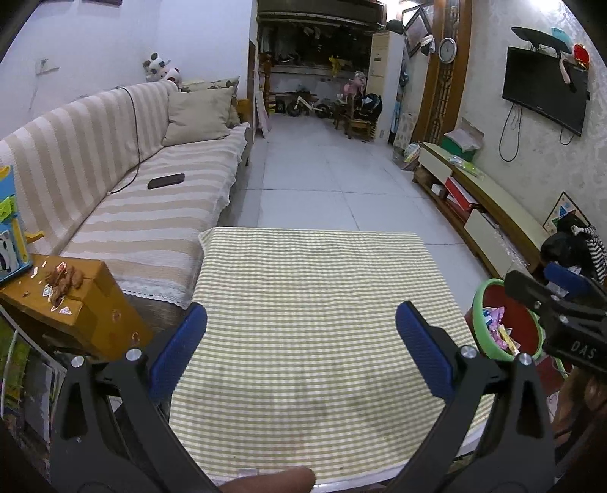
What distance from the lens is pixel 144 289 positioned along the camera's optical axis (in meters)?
0.436

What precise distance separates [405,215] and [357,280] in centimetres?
125.1

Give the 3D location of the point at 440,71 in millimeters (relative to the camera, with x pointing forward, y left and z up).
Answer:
(1646, -1444, 1736)

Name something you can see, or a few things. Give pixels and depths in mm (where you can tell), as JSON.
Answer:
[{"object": "dark phone", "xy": [166, 181], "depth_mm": 838}, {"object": "yellow-and-white checked cloth", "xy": [311, 315], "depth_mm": 383}, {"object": "bin", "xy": [505, 322]}, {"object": "striped sofa", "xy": [125, 197], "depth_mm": 733}, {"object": "wooden side table", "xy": [72, 303]}]

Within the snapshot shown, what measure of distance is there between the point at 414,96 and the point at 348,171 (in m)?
1.595

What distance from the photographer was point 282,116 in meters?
3.818

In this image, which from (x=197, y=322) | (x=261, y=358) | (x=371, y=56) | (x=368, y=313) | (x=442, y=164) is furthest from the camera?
(x=371, y=56)

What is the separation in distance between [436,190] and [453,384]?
194.2 centimetres

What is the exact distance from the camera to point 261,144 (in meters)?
2.447

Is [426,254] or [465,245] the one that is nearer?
[426,254]

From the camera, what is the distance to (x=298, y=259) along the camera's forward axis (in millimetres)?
484

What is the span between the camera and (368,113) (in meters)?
2.671

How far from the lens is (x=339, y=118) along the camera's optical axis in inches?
132.87

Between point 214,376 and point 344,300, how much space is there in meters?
0.259

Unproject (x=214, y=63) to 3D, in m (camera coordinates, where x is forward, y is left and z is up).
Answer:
(1.407, 0.715, 1.422)

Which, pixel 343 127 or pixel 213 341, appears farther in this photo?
pixel 343 127

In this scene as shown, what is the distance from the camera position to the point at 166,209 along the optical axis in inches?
26.78

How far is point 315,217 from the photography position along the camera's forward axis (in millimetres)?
1413
